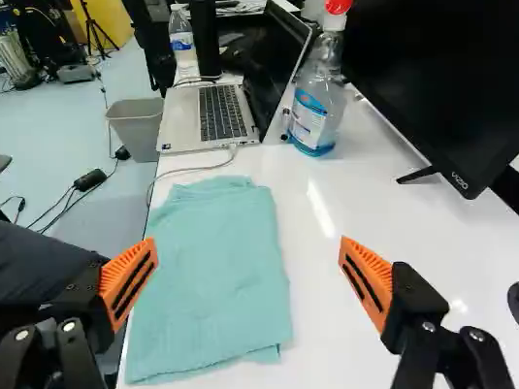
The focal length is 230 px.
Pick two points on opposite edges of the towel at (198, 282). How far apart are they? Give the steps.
Real span: about 26.6 cm
Edge pixels: (181, 184), (213, 366)
Apparent span = sqrt((213 - 181)^2 + (366 - 184)^2) = 185 px
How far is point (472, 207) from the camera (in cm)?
37.7
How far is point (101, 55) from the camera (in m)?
3.363
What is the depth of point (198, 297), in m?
0.284
